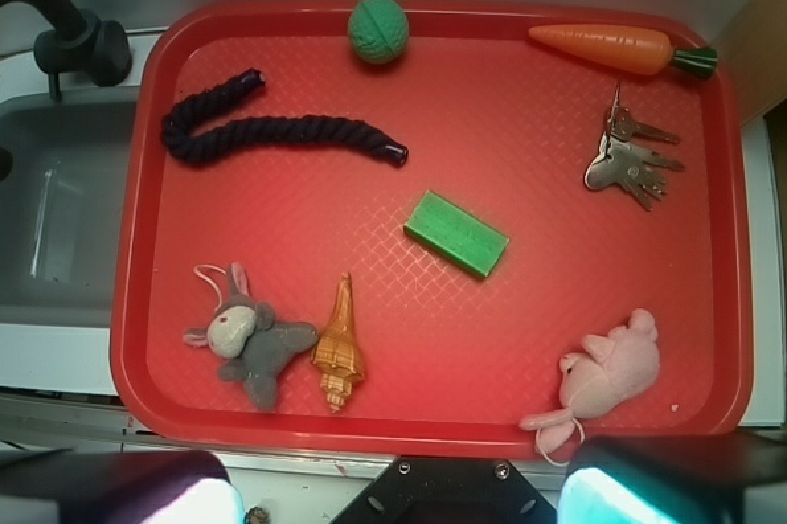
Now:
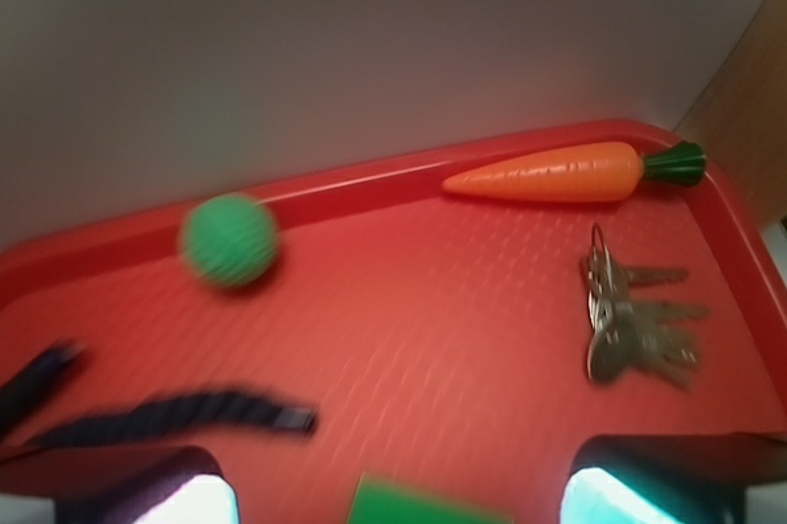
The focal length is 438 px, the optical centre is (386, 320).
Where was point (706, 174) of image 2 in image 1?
[717, 74]
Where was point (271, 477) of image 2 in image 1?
[369, 183]
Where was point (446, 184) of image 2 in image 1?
[531, 31]
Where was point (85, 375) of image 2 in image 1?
[265, 96]
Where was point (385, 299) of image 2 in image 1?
[468, 98]
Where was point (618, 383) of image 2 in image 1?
[602, 190]
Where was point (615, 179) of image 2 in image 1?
[648, 57]
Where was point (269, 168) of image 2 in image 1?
out of view
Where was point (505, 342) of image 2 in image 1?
[538, 145]
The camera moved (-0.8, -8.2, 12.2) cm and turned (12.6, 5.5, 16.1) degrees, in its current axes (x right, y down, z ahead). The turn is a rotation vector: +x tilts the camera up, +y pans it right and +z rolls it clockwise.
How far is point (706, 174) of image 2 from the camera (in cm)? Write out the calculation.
Match in image 1: (717, 74)
Lens distortion: too large to triangulate
Estimated depth ≈ 20.8 cm
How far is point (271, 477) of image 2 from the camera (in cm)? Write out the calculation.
Match in image 1: (369, 183)
Lens distortion: small
Without the rotation = (369, 183) rotated by (-12.6, -5.5, -16.1) degrees = (305, 297)
Shift in y = 297 − 477 = -180 px
Pixels from centre = 297 − 320 = -23 px
Depth = (focal length × move down − pixels from centre × move ahead) / shift = (438 × (-8.2) − (-23) × 12.2) / (-180) = (-3591.6 − (-280.6)) / (-180) = -3311 / (-180) = 18.4 cm
